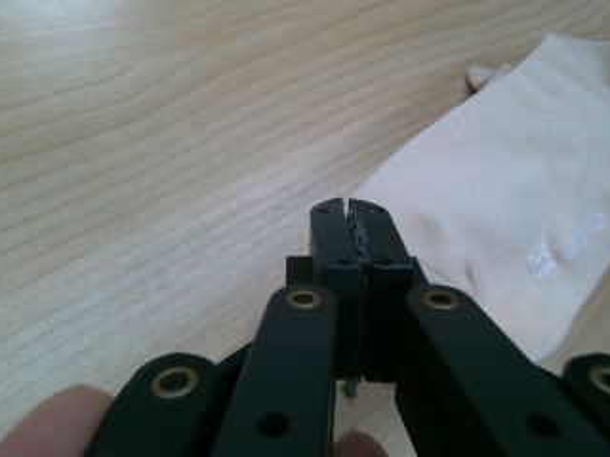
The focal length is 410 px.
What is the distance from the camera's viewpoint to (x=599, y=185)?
0.142 metres

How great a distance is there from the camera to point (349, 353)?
84 millimetres

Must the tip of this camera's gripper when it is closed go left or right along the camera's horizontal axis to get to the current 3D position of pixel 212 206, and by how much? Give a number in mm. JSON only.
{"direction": "left", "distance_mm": 40}

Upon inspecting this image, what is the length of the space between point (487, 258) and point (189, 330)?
0.286 feet

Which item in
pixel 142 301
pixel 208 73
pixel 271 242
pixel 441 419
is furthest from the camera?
pixel 208 73

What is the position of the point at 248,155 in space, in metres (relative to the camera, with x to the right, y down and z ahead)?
(-0.020, -0.026, 0.144)

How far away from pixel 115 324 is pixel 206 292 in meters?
0.025

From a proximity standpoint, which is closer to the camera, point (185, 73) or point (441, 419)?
point (441, 419)

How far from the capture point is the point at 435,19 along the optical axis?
0.220 m

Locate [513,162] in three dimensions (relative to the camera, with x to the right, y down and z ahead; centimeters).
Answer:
(6.8, -2.1, 13.4)

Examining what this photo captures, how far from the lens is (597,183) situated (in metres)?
0.142

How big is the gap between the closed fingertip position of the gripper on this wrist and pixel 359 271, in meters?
0.032

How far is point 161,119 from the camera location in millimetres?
139

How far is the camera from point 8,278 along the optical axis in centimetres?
10.5

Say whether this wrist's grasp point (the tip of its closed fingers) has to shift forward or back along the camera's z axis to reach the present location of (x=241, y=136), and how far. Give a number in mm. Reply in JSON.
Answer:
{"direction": "forward", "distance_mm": 34}

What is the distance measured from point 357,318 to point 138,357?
6.1 centimetres

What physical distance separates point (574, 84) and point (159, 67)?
15.6 centimetres

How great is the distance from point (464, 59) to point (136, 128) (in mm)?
167

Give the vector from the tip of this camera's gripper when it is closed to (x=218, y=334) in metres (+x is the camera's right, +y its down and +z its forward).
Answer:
(-0.034, 0.023, 0.003)

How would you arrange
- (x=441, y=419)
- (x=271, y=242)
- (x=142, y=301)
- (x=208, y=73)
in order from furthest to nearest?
(x=208, y=73), (x=271, y=242), (x=142, y=301), (x=441, y=419)

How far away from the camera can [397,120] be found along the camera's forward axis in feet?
0.577

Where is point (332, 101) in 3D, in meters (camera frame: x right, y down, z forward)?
(0.011, -0.052, 0.169)

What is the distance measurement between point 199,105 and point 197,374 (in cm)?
11.1

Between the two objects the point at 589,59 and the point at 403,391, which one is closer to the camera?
the point at 403,391

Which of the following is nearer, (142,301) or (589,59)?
(142,301)

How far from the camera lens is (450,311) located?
7.1cm

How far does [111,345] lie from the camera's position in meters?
0.106
